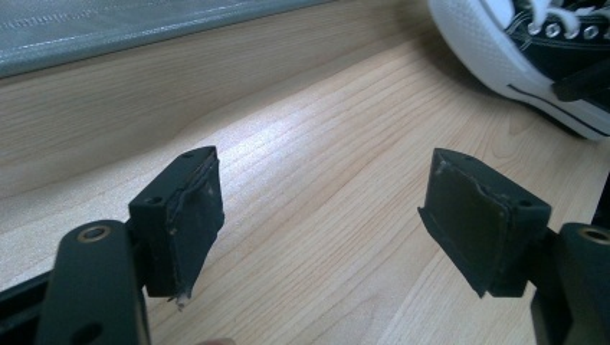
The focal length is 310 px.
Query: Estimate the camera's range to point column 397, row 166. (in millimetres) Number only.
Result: 205
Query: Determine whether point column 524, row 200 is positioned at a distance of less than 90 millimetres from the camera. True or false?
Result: true
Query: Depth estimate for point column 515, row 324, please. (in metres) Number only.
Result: 0.188
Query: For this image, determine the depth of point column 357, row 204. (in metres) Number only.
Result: 0.179
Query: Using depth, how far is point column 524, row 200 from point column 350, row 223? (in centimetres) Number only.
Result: 10.7
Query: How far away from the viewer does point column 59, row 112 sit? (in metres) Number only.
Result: 0.137
